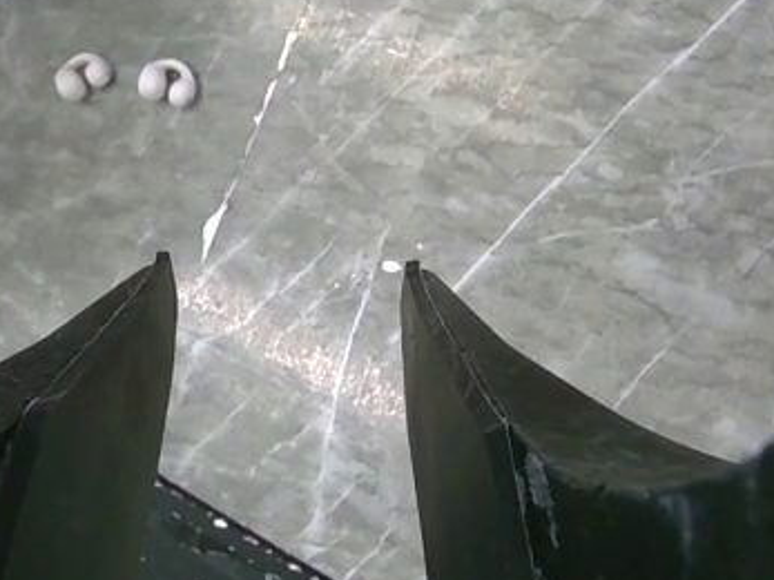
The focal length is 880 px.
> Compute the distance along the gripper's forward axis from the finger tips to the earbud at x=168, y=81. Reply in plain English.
In the gripper's forward direction, the gap from the tips to the earbud at x=168, y=81 measures 225 millimeters.
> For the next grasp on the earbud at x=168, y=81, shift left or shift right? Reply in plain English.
In the photo, the earbud at x=168, y=81 is found to the left of the gripper.
